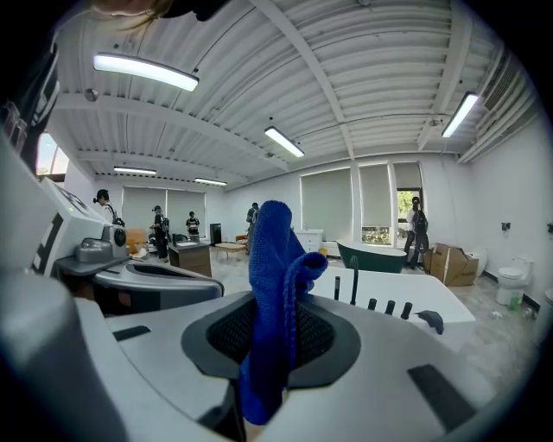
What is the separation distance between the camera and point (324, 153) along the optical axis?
3.060 m

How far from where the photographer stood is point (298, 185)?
3908mm

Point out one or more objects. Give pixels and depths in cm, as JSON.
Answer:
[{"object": "cloth", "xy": [275, 285], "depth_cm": 8.6}]

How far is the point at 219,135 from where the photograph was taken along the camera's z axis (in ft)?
6.525

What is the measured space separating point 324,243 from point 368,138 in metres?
2.882

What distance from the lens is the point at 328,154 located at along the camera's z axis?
3.099 meters

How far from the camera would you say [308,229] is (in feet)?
12.920

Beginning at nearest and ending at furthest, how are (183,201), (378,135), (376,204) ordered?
(378,135) < (376,204) < (183,201)

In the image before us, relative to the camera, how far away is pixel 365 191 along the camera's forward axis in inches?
115.17

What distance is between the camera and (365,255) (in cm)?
180.5

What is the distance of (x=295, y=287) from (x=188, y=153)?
3.866 m

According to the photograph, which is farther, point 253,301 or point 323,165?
point 323,165

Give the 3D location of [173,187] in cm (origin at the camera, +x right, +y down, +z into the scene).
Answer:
(-374.4, -152.0, 408.6)

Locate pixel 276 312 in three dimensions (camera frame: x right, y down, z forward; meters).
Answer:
(0.002, 0.057, 0.081)

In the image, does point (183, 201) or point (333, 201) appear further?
point (183, 201)

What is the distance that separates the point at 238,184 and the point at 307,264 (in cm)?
529.5

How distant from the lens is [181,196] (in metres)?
4.261

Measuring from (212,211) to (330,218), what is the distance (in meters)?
4.654
